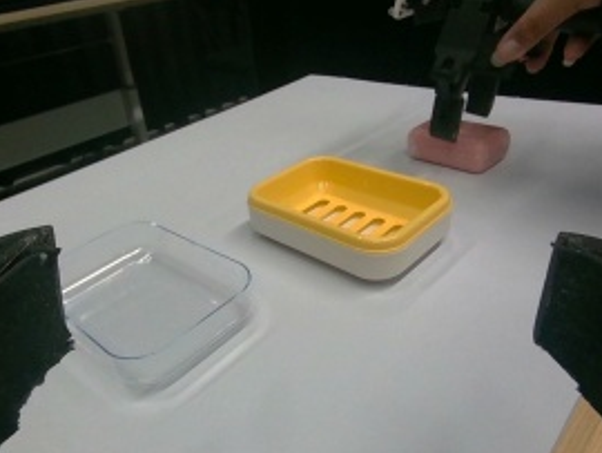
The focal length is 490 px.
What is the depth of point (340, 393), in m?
0.242
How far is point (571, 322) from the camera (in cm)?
8.4
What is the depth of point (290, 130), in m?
0.574
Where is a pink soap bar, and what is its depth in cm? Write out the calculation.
Location: (476, 152)
Edge pixels: (408, 136), (505, 153)
Size in pixels = sqrt((505 - 408)^2 + (153 - 136)^2) = 98 px
True size ≈ 8.4 cm
Depth = focal length * true size / size in pixels = 490 * 8.4 / 98 = 42.0 cm
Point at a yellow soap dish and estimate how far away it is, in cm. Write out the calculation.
Location: (360, 215)
Edge pixels: (252, 191), (437, 240)
Size in pixels = sqrt((437 - 252)^2 + (240 - 191)^2) = 191 px
True size ≈ 13.7 cm
Depth = focal length * true size / size in pixels = 490 * 13.7 / 191 = 35.1 cm
